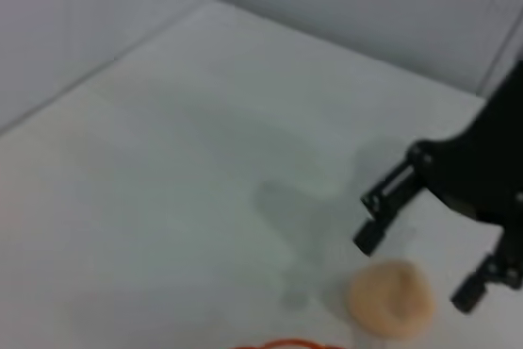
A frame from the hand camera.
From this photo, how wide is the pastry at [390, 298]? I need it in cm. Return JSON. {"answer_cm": 6.5}
